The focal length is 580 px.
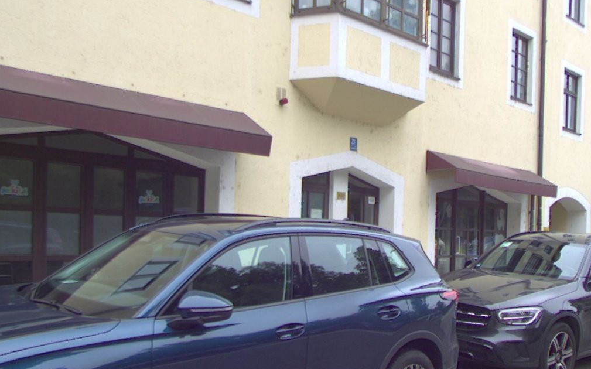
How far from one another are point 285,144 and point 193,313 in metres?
6.04

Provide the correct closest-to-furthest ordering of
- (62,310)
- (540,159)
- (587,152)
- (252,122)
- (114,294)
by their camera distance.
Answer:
(62,310) < (114,294) < (252,122) < (540,159) < (587,152)

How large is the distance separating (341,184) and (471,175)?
3282 mm

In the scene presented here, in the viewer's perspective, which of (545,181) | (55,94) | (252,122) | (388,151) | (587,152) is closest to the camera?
(55,94)

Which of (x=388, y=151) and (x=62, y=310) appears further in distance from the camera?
(x=388, y=151)

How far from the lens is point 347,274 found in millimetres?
4903

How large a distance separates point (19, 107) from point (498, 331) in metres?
5.79

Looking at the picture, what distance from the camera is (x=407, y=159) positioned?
41.7 feet

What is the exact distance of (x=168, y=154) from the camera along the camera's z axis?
30.6ft

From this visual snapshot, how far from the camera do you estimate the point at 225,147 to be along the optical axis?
28.4 feet

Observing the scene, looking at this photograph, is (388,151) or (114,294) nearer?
(114,294)

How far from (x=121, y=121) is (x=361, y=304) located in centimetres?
478

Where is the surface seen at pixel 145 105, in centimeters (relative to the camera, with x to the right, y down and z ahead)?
(-204, -101, 805)

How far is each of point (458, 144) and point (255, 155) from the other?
6210 millimetres

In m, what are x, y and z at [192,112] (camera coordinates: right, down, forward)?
(-1.50, -1.00, 8.69)

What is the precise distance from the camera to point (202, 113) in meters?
8.79

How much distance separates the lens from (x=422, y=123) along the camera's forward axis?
42.9ft

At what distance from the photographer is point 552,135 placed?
1730 cm

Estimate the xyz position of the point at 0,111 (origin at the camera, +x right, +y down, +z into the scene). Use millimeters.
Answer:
(-3312, -779, 6678)

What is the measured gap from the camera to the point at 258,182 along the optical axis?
10.0 meters

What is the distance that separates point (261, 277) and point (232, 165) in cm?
557

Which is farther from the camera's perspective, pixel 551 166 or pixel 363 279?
pixel 551 166

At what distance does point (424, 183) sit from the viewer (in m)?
13.2
